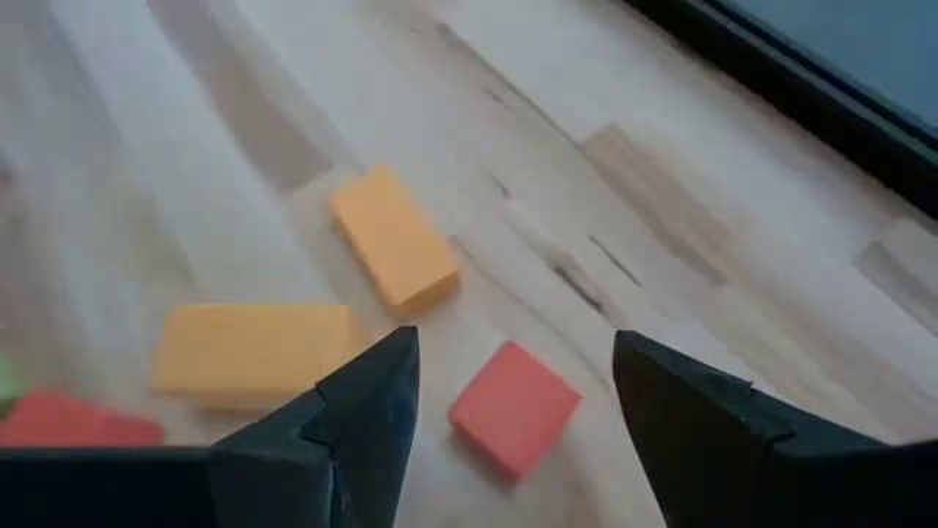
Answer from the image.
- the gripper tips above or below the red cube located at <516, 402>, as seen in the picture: above
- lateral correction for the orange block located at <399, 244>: left
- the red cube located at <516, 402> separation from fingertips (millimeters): 54
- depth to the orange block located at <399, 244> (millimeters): 185
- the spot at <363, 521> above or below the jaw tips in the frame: below
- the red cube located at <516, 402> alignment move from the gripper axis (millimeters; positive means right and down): 2, 41
